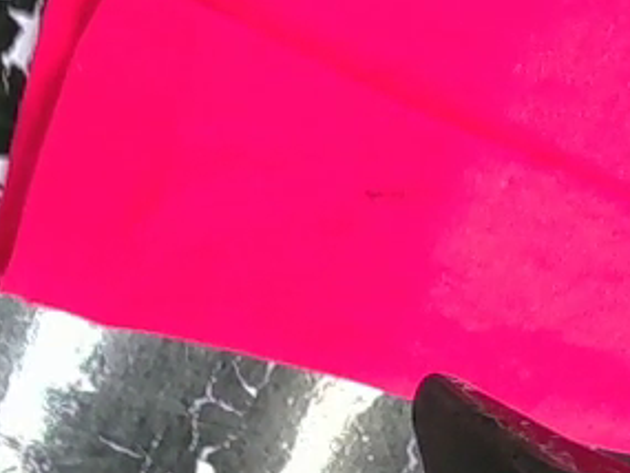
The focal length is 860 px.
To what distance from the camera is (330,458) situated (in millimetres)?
310

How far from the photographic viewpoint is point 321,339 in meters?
0.290

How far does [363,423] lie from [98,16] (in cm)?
16.8

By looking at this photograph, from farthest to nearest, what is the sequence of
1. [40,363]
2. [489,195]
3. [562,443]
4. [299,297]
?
[489,195]
[299,297]
[40,363]
[562,443]

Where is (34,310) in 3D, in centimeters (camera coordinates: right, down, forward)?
(-8.6, 2.3, 25.6)

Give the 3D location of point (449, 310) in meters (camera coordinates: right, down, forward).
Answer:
(0.046, 0.026, 0.309)

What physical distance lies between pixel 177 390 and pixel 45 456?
0.049 meters

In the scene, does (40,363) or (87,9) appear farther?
(40,363)

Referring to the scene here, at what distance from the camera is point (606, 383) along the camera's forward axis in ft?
1.125

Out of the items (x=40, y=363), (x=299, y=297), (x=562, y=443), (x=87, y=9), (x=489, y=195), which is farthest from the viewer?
(x=489, y=195)

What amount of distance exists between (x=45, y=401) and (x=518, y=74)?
0.615ft

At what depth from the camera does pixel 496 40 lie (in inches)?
11.51

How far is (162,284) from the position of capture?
0.263 meters

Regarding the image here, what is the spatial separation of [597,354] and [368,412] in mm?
92

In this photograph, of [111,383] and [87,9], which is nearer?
[87,9]

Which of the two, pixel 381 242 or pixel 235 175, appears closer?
pixel 235 175

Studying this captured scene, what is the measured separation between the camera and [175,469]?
0.288 meters

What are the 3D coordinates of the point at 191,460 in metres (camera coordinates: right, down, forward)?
(-0.042, 0.077, 0.289)

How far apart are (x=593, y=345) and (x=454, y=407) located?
0.219 metres

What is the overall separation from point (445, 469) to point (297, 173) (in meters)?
0.149

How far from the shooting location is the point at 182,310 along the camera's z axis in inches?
10.51

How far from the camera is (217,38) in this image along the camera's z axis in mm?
253

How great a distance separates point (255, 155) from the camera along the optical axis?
0.267 m
